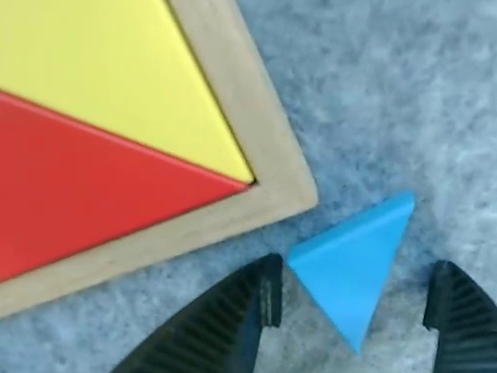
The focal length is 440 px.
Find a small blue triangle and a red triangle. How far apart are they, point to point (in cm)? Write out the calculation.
Small blue triangle: at (342, 265), depth: about 10.8 cm
Red triangle: at (67, 186), depth: about 9.6 cm
Offset in the image plane: about 6.3 cm
Depth offset = 10.8 - 9.6 = 1.2 cm
Distance = sqrt(offset in the image plane^2 + depth offset^2) = sqrt(6.3^2 + 1.2^2) = 6.4 cm
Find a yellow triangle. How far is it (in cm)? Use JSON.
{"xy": [83, 40], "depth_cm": 8.4}
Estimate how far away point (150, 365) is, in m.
0.082
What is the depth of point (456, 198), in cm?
10.7
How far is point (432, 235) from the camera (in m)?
0.111
